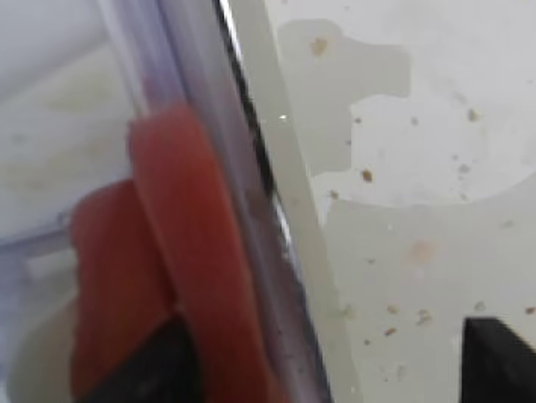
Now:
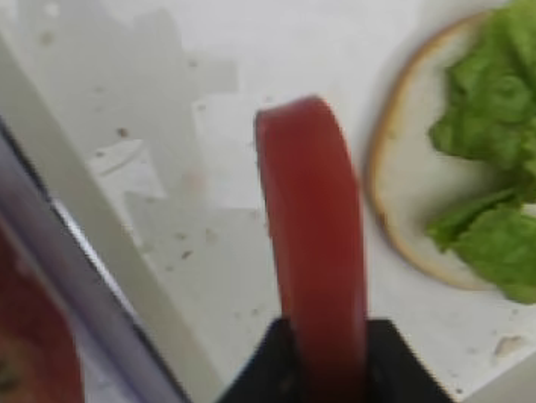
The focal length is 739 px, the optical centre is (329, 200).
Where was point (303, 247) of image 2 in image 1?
moved
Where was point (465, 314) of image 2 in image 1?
out of view
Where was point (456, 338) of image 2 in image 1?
out of view
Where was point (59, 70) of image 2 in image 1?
[324, 88]
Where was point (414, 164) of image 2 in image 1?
out of view
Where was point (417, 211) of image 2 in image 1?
out of view
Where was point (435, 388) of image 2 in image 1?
on the gripper
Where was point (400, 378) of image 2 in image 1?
on the gripper
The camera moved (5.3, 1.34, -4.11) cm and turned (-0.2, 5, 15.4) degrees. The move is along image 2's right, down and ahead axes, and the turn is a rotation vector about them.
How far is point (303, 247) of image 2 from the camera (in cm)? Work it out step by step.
In image 1: it moved, so can't triangulate
Depth ≈ 9.6 cm
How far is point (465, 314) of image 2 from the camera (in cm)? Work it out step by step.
In image 1: out of view, so can't triangulate
Depth ≈ 28.1 cm
